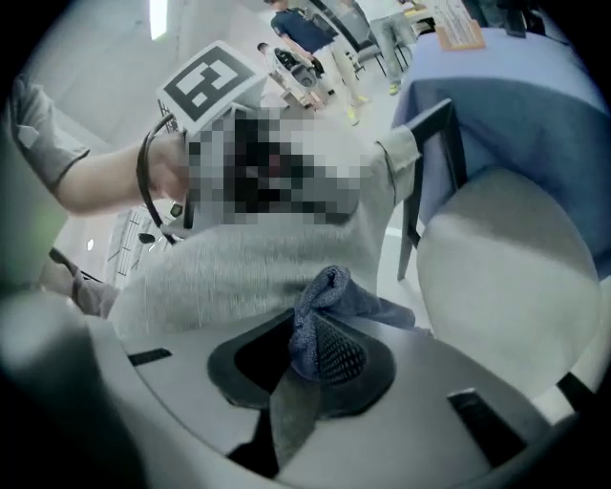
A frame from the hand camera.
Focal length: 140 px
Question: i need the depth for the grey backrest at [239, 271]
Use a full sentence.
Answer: The grey backrest at [239, 271] has a depth from the camera of 0.084 m.

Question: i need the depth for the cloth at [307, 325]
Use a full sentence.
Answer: The cloth at [307, 325] has a depth from the camera of 0.094 m.

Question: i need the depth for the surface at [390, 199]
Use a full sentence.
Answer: The surface at [390, 199] has a depth from the camera of 0.178 m.

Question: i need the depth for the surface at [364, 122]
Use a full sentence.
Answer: The surface at [364, 122] has a depth from the camera of 1.204 m.

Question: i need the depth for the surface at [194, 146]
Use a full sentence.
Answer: The surface at [194, 146] has a depth from the camera of 0.068 m.

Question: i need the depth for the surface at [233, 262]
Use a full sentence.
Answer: The surface at [233, 262] has a depth from the camera of 0.084 m.

